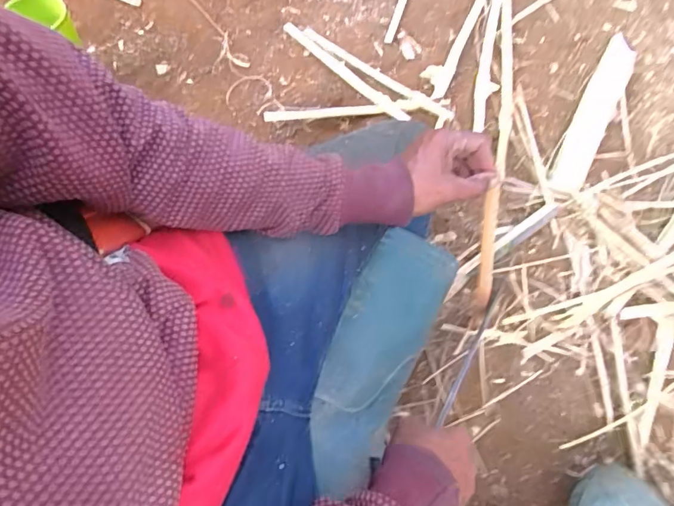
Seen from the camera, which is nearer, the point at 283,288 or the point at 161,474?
the point at 161,474

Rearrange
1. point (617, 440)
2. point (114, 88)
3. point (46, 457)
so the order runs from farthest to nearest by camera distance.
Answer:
point (617, 440), point (114, 88), point (46, 457)

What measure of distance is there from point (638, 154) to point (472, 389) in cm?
39.7

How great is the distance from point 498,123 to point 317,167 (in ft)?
1.227

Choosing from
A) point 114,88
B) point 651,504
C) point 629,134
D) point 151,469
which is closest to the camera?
point 151,469

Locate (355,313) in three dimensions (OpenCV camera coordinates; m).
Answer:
(0.020, 0.067, 0.526)

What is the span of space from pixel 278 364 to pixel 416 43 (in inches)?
21.09

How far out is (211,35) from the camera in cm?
71.1

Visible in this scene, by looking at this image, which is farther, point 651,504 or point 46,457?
point 651,504

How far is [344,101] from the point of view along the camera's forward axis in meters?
0.683

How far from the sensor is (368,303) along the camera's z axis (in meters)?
0.531

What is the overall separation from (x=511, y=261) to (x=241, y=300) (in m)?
0.391

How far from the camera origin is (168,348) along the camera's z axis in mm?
303

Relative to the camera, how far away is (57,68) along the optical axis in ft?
0.879

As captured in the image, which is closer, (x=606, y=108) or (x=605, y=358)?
(x=605, y=358)

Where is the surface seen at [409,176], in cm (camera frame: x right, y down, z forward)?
(6.2, -6.6, 41.1)

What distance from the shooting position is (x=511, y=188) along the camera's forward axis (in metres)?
0.649

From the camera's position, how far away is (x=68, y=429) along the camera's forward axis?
0.237 metres

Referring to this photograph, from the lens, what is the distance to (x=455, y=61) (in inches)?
27.38

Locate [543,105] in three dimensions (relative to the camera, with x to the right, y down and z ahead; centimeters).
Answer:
(29.2, -20.7, 67.4)

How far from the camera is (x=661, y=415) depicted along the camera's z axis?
55.5cm

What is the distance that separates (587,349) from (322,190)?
402 millimetres

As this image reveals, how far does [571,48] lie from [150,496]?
742 mm
